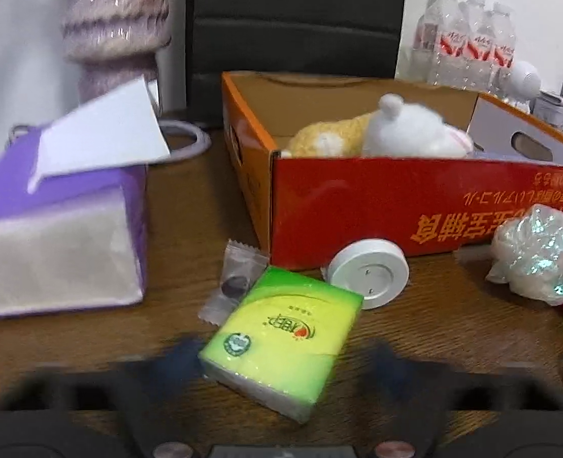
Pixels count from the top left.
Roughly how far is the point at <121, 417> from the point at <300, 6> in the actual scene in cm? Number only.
42.9

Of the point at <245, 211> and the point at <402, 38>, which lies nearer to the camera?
point at <245, 211>

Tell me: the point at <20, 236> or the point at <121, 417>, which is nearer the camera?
point at <121, 417>

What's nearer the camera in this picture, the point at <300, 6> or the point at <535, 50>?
point at <300, 6>

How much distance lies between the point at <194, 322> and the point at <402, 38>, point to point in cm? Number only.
56.0

